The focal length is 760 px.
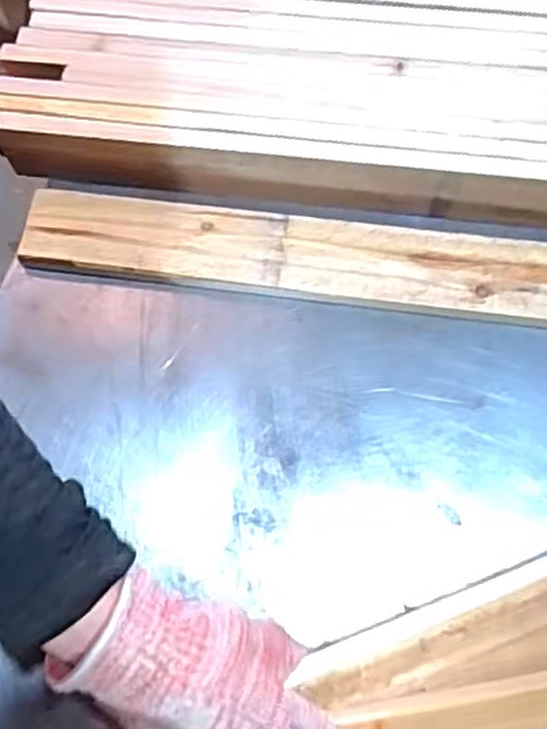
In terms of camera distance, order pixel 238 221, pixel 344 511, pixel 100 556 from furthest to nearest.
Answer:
pixel 238 221 → pixel 344 511 → pixel 100 556

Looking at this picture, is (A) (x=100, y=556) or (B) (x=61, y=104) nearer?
(A) (x=100, y=556)

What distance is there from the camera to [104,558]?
1.101ft

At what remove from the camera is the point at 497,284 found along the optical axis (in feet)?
1.734

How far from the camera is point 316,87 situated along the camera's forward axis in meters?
0.532

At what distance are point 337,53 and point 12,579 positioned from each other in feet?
1.365

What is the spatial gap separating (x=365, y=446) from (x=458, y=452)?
0.201 feet

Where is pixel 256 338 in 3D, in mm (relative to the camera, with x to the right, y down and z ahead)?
(-12, -18, 527)

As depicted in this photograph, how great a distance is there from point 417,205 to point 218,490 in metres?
0.247

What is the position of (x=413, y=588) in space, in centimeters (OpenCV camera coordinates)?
(8.6, 13.9, 47.4)

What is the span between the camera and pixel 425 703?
37.5cm

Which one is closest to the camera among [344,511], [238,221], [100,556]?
[100,556]

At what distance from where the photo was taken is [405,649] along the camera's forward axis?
380 mm

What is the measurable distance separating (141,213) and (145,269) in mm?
48

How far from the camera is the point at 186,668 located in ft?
1.084

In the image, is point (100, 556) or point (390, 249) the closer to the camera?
point (100, 556)

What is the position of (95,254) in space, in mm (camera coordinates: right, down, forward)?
(-128, -79, 537)

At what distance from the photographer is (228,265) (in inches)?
21.08

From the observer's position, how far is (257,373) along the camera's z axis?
0.519 meters

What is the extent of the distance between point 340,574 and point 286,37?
1.240 feet

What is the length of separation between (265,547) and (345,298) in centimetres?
17.8

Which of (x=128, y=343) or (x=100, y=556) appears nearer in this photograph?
(x=100, y=556)

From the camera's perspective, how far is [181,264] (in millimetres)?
535
